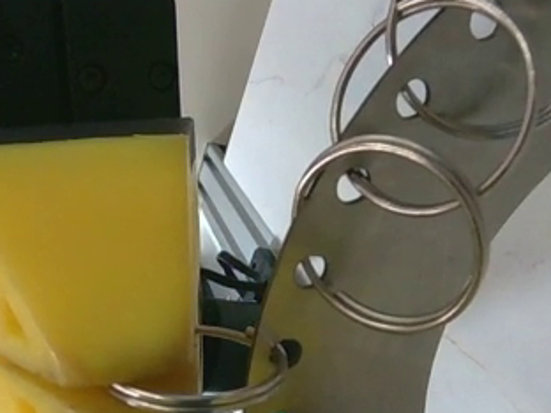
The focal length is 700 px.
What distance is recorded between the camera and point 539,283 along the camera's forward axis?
0.283 m

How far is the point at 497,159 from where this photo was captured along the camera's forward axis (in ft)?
0.282

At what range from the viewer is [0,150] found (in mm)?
83

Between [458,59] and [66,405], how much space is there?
0.195ft

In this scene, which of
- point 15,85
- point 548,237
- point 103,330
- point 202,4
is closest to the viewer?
point 103,330

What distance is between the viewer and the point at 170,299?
7.8 cm

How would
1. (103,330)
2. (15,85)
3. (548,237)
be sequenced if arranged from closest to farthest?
(103,330) → (15,85) → (548,237)

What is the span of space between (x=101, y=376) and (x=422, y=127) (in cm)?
4.8

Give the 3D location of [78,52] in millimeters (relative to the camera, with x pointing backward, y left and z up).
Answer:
(-141, 40, 31)

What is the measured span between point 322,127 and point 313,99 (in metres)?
0.033

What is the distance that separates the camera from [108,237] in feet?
0.263

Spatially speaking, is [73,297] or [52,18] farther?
[52,18]

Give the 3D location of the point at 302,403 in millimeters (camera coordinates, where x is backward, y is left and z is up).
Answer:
(-94, -4, -27)

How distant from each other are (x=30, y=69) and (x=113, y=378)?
87 mm

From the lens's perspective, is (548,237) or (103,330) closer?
(103,330)

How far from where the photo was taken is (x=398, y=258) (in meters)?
0.088

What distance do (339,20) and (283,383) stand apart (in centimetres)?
43.4

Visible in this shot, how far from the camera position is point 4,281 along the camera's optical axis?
0.246ft

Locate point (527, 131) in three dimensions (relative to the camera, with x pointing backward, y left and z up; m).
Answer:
(-0.083, -0.029, 0.008)

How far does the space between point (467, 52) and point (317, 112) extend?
1.386 ft

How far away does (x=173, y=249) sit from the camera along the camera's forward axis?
0.082 meters

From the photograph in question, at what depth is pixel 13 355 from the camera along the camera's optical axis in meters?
0.080

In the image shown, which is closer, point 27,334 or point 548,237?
point 27,334
